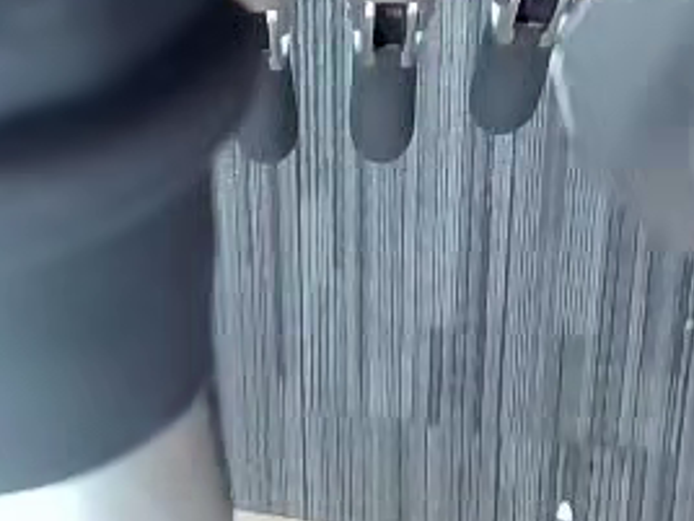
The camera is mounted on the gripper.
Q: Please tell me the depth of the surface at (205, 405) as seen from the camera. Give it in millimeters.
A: 66
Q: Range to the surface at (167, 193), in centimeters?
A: 6
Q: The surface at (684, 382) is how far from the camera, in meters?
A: 0.61
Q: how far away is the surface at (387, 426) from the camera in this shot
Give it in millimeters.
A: 687
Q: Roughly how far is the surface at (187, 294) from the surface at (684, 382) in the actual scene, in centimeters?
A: 62
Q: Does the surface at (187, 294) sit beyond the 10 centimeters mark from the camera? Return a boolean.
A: False
